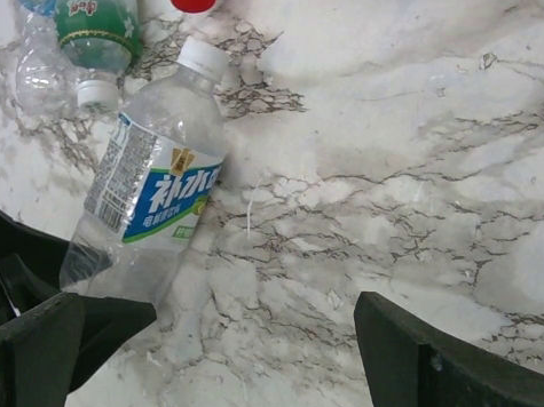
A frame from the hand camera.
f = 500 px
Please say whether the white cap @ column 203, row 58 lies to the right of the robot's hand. nope
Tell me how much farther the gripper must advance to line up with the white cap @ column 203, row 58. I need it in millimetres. About 181 millimeters.
